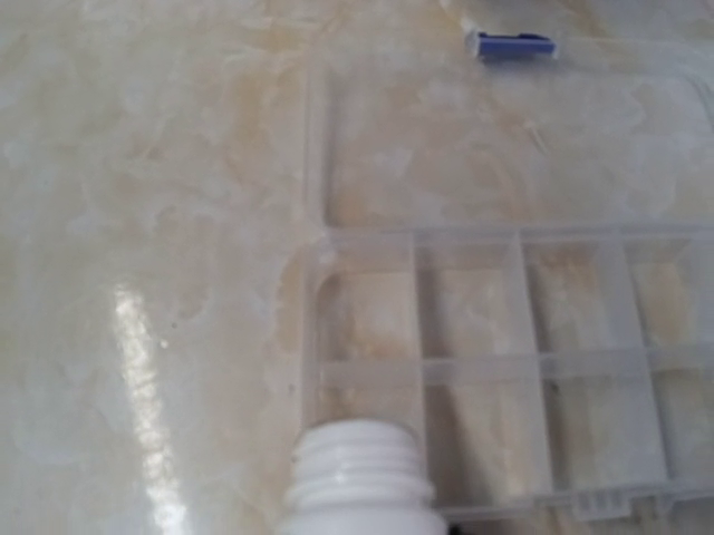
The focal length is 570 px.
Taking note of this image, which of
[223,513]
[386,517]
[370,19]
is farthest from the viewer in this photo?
[370,19]

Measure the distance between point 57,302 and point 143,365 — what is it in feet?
0.112

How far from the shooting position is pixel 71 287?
151 millimetres

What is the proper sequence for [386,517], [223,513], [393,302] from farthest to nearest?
1. [393,302]
2. [223,513]
3. [386,517]

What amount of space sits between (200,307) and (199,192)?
3.6cm

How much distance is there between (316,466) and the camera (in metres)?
0.089

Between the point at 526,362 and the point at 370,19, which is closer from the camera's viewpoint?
the point at 526,362

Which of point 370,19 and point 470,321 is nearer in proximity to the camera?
point 470,321

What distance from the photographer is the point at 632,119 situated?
0.546 ft

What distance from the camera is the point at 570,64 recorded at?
0.582 ft

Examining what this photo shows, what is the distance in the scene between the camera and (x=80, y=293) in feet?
0.492

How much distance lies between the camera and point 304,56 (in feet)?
0.601

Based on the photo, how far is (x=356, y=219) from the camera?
0.155 meters

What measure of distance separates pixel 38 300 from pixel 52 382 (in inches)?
1.01

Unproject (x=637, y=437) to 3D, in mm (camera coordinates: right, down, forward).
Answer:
(69, 41, 126)

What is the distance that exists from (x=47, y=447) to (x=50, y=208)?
0.073m

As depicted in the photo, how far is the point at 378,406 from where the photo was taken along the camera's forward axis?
0.438ft

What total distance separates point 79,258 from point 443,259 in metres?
0.103

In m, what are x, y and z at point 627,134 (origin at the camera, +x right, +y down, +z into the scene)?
(0.086, -0.042, 0.164)

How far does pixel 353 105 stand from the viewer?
0.173 meters

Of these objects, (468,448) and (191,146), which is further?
(191,146)

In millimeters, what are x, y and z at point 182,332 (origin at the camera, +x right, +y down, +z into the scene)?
(-44, 17, 144)

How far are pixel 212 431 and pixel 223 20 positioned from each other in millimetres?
143
